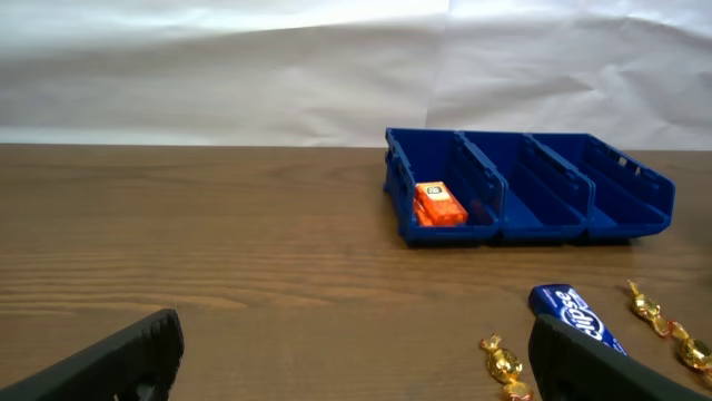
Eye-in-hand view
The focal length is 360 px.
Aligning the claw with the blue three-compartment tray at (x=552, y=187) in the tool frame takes 22.7 cm right and 10.7 cm down.
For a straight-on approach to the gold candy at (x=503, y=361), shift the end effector 11.1 cm right and 15.8 cm down.
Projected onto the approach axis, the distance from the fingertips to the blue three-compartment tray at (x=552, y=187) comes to 34.4 cm.
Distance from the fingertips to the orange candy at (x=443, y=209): 31.0 cm.
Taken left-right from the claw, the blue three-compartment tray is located 22.7 cm right.
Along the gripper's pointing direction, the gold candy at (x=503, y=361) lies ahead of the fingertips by 12.7 cm.
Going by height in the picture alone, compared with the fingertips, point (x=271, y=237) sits higher.
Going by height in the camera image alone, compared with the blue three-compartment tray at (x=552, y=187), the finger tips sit lower.
